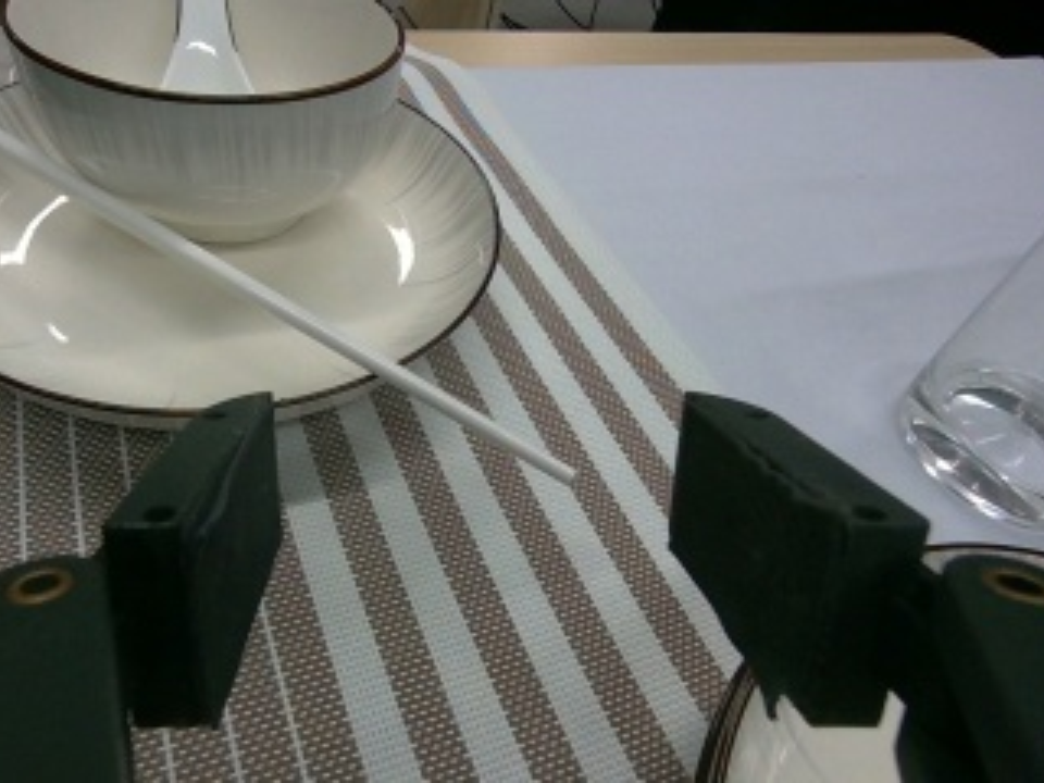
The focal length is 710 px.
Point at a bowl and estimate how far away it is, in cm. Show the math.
Location: (226, 164)
Edges: (37, 120), (383, 120)
Apparent size = 383 - 37 = 346 px
True size ~ 9.5 cm
Depth = focal length * true size / apparent size = 710 * 9.5 / 346 = 19.5 cm
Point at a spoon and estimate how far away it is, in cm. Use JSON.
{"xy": [207, 73], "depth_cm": 23.7}
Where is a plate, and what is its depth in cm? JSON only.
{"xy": [758, 748], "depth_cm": 13.2}
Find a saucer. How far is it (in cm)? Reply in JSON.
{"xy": [66, 311], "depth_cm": 21.4}
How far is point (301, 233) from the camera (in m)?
0.250
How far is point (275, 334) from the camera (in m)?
0.223
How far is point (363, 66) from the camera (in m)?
0.234
